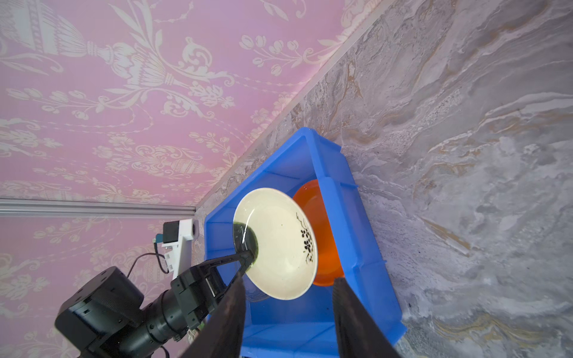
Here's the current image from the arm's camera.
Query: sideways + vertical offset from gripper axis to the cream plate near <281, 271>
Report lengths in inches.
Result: Shift 0.3 in left and 6.8 in down.
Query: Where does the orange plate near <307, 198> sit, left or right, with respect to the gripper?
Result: Confirmed: right.
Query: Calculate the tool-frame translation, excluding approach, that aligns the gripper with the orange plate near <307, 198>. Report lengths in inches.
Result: It's 1.5 in right and 4.1 in down.
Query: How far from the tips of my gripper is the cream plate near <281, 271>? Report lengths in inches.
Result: About 9.0 in straight-line.
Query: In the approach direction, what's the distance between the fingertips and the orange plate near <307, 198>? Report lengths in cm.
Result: 23.5 cm along the approach axis.
